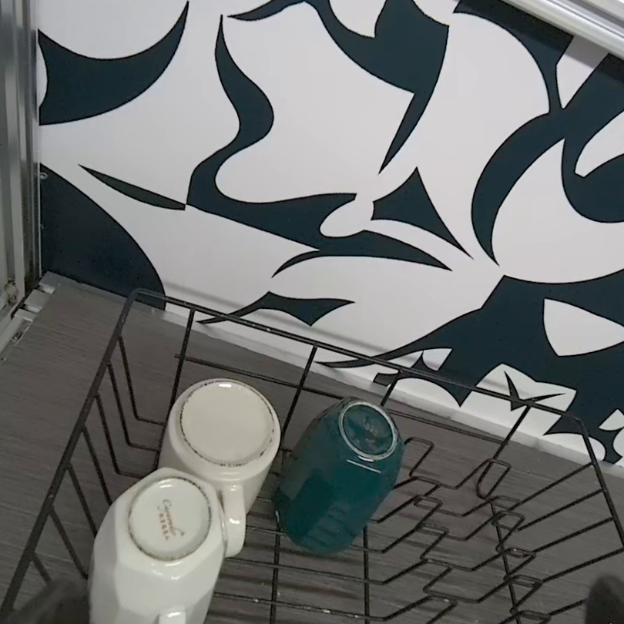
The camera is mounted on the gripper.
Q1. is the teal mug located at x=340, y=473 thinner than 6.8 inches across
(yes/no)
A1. yes

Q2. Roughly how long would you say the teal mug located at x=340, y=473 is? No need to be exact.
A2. It comes to about 5 inches.

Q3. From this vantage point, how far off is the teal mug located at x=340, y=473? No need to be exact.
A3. It's roughly 14 inches from the lens.

